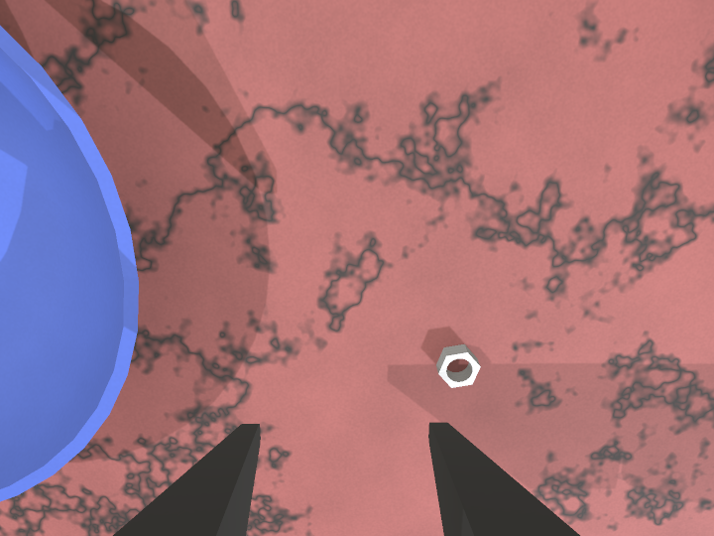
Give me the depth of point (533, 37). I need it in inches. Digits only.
5.2
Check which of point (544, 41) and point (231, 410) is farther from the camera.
point (231, 410)
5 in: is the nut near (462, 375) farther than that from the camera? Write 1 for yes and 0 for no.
1
